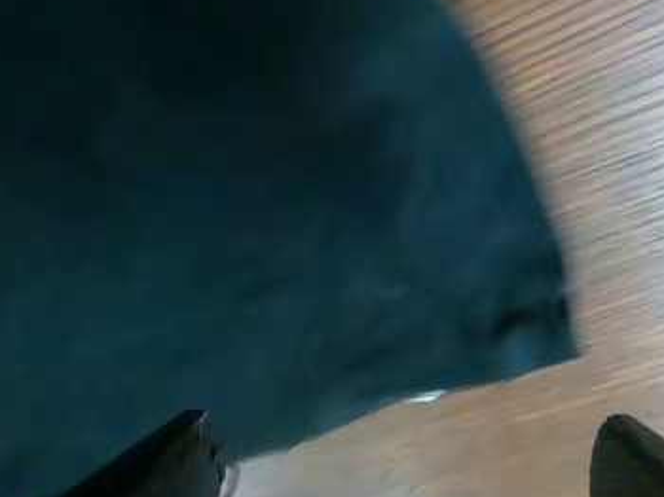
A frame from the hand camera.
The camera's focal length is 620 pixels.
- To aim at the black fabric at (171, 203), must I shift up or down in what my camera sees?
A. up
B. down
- A. up
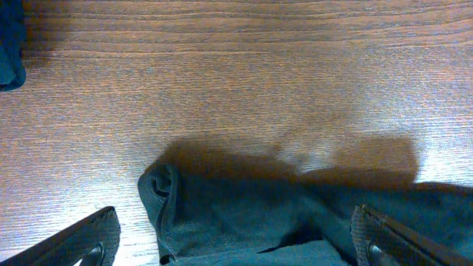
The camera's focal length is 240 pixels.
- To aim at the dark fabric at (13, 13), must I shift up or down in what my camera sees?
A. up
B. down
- A. up
